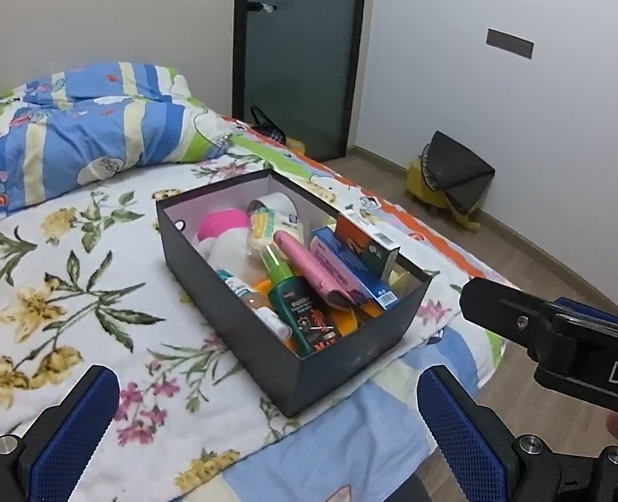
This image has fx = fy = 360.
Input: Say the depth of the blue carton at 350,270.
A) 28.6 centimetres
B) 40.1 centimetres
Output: B
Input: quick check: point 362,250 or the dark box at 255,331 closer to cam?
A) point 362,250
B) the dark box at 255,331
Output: B
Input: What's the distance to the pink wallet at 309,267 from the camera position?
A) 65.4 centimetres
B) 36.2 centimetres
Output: B
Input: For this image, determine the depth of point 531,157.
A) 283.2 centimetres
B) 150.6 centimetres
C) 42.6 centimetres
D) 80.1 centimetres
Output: B
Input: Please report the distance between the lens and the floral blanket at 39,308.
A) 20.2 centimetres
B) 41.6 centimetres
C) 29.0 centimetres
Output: B
